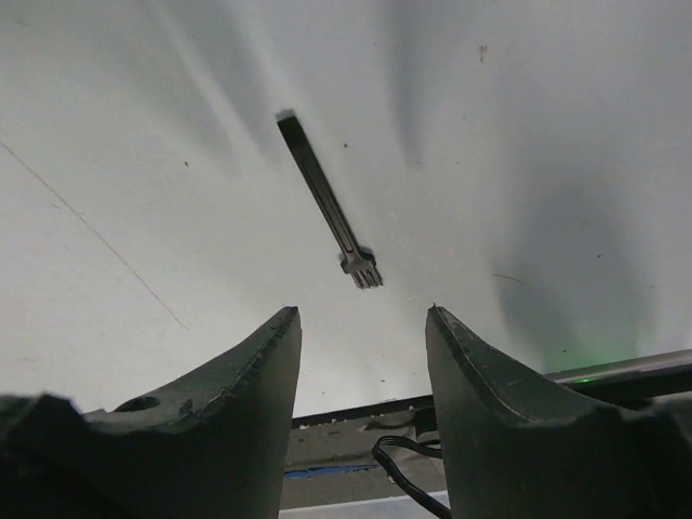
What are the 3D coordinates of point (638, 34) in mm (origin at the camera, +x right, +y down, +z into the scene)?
(79, -61, 121)

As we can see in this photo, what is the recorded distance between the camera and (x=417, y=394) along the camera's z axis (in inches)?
9.94

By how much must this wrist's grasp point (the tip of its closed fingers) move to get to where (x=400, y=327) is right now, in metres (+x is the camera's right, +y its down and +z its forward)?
(0.019, 0.013, 0.064)

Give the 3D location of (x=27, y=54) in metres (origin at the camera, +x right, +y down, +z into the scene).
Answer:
(-0.091, -0.058, 0.135)

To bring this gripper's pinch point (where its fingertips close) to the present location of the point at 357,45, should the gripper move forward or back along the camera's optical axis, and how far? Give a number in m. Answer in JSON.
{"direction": "back", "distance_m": 0.021}

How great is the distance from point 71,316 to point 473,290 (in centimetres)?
18.2

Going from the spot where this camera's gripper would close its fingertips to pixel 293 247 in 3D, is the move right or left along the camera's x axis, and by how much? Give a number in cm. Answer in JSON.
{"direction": "left", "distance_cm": 2.6}

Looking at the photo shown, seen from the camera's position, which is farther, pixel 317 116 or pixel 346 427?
pixel 346 427

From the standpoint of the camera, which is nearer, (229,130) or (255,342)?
(255,342)

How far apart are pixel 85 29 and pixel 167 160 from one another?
0.043 m

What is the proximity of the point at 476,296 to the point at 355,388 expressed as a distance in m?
0.092

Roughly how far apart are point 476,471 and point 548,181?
10.8cm

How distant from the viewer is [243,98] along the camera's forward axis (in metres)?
0.141

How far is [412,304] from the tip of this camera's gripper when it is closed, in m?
0.057

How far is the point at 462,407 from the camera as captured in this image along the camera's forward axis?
93mm

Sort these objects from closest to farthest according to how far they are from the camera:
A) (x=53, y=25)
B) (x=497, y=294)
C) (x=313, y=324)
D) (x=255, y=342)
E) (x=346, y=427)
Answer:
(x=255, y=342), (x=53, y=25), (x=497, y=294), (x=313, y=324), (x=346, y=427)

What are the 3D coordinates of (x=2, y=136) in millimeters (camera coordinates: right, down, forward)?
(-111, -40, 155)

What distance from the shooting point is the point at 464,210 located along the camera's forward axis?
165 millimetres

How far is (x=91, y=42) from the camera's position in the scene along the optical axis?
13.2 cm

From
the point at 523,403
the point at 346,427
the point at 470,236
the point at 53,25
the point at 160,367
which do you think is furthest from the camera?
the point at 346,427

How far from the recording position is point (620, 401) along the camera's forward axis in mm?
236

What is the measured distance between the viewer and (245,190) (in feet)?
0.539

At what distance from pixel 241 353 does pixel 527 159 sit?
108 millimetres

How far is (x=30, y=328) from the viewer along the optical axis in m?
0.227

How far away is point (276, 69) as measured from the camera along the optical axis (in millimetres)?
134

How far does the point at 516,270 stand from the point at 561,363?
75 millimetres

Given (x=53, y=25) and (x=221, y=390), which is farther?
(x=53, y=25)
